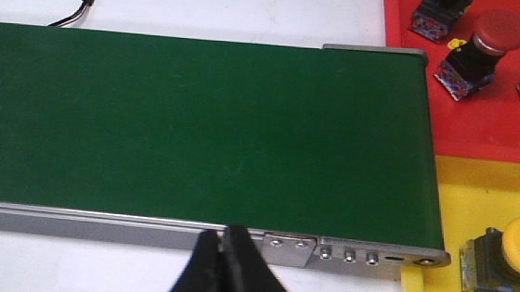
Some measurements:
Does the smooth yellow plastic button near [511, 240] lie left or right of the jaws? Right.
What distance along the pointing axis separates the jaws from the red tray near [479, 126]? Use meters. 0.277 m.
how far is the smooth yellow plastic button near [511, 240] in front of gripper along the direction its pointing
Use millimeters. 139 mm.
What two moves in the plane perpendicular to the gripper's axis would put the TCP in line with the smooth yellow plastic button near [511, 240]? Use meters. 0.169 m right / 0.082 m down.
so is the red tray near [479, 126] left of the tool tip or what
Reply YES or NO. NO.
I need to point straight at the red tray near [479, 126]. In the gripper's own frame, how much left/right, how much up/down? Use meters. 0.217 m right / 0.057 m down.
